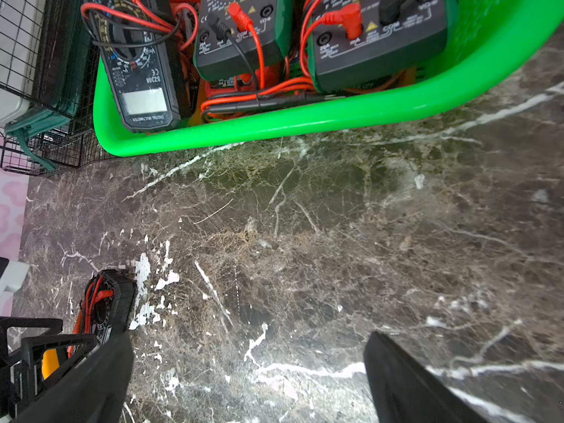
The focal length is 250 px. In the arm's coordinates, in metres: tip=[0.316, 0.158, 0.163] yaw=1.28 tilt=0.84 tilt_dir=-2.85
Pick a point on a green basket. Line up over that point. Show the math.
Green basket: at (509, 17)
Where the gripper would land: (336, 301)
Offset right in the picture: about 0.105 m
Offset up in the picture: about 0.134 m
Picture right, in the arm's axes = (cos(yaw), sin(yaw)) = (cos(1.28), sin(1.28)) = (0.287, 0.958)
Picture up, in the arm's axes = (-sin(yaw), cos(yaw)) = (-0.958, 0.287)
Move = offset right * picture right + offset up * picture up = 0.105 * (0.287, 0.958) + 0.134 * (-0.958, 0.287) = (-0.098, 0.139) m
Goal = tip + move = (0.316, 0.158) + (-0.098, 0.139) = (0.218, 0.297) m
Length of the move = sqrt((-0.098)^2 + 0.139^2) = 0.170 m
Lined up already (within 0.02 m)? 0.170 >= 0.02, so no
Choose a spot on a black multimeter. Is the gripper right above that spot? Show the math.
Black multimeter: at (145, 72)
Where the gripper would land: (336, 301)
Offset right in the picture: about -0.116 m
Offset up in the picture: about 0.176 m
Picture right, in the arm's axes = (cos(yaw), sin(yaw)) = (cos(1.28), sin(1.28)) = (0.287, 0.958)
Picture up, in the arm's axes = (-sin(yaw), cos(yaw)) = (-0.958, 0.287)
Move = offset right * picture right + offset up * picture up = -0.116 * (0.287, 0.958) + 0.176 * (-0.958, 0.287) = (-0.202, -0.061) m
Goal = tip + move = (0.316, 0.158) + (-0.202, -0.061) = (0.114, 0.097) m
Length of the move = sqrt((-0.202)^2 + (-0.061)^2) = 0.211 m
Lined up (within 0.02 m)? 0.211 >= 0.02, so no
